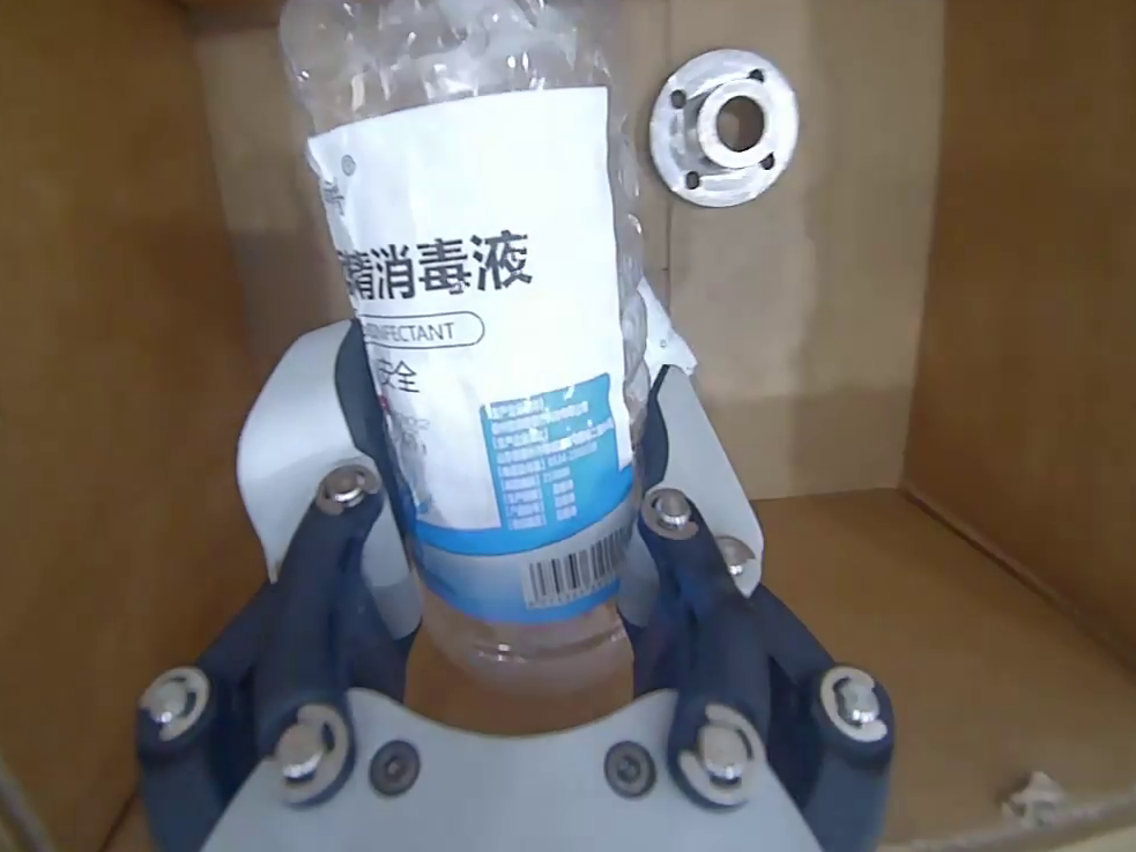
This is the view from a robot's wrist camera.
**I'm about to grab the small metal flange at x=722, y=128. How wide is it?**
That'd be about 5.9 centimeters.

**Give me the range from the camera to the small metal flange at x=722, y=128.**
Somewhere near 21.3 centimeters.

